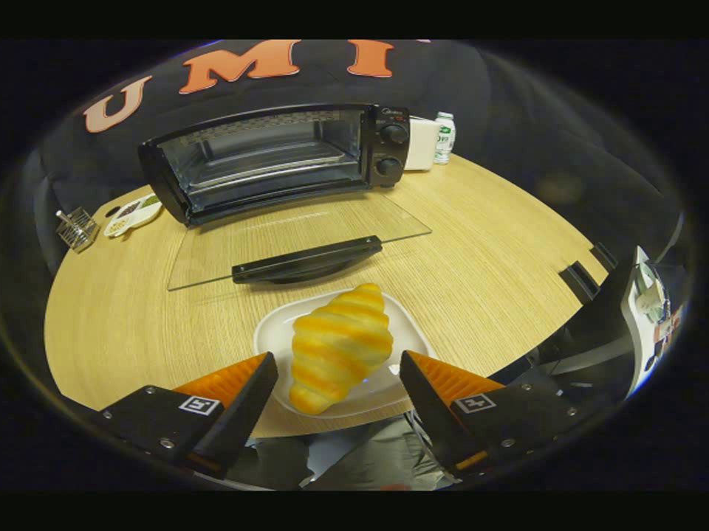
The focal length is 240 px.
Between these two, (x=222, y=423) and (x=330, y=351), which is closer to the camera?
(x=222, y=423)

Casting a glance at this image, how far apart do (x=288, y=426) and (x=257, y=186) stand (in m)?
0.37

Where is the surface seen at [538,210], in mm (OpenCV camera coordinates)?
(426, -150, 424)

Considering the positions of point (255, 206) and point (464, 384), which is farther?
point (255, 206)

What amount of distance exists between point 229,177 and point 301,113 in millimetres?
155

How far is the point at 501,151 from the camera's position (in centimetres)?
91.9

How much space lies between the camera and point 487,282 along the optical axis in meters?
0.27

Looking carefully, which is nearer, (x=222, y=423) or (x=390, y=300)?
(x=222, y=423)

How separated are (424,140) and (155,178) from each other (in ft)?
1.58

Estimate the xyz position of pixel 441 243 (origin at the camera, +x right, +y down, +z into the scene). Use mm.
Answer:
(119, -35, 315)

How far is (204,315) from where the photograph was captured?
22.5 cm

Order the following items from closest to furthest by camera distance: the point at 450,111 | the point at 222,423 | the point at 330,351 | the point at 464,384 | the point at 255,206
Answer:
the point at 222,423, the point at 464,384, the point at 330,351, the point at 255,206, the point at 450,111

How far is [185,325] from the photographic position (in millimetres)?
213

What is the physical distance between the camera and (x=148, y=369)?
0.543 ft

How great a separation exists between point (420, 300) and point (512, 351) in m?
0.13

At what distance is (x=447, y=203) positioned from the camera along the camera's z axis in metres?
0.39

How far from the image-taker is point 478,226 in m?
0.35

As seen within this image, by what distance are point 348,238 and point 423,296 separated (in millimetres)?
132

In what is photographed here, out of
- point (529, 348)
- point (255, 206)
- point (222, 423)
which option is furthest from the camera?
point (255, 206)

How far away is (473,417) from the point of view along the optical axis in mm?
65

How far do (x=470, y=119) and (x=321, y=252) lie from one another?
1069mm

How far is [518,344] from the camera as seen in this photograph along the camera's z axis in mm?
209

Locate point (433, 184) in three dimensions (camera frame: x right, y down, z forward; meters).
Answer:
(0.162, -0.187, 0.445)
